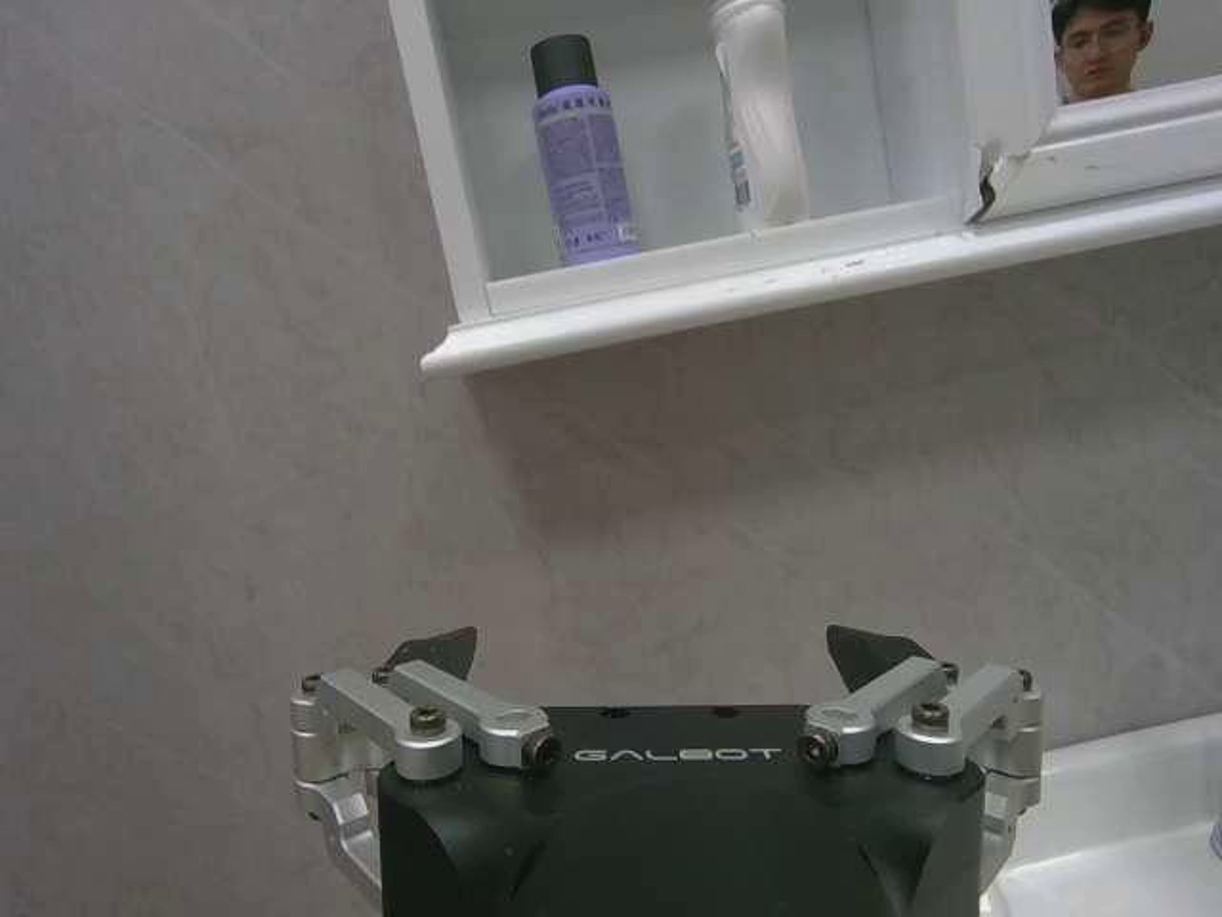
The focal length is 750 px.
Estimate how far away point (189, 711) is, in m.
0.502
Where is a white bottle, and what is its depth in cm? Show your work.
Pixel: (757, 180)
Edges: (726, 116), (792, 107)
Span in the image = sqrt((792 - 726)^2 + (116 - 107)^2) = 67 px
Real span ≈ 3.3 cm
Depth = focal length * real span / span in the image = 750 * 3.3 / 67 = 36.9 cm
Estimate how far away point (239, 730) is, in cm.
50.6
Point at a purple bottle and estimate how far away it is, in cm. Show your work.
Pixel: (575, 123)
Edges: (540, 156), (617, 141)
Span in the image = sqrt((617 - 540)^2 + (156 - 141)^2) = 78 px
Real span ≈ 4.0 cm
Depth = focal length * real span / span in the image = 750 * 4.0 / 78 = 38.5 cm
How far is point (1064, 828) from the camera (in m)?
0.518
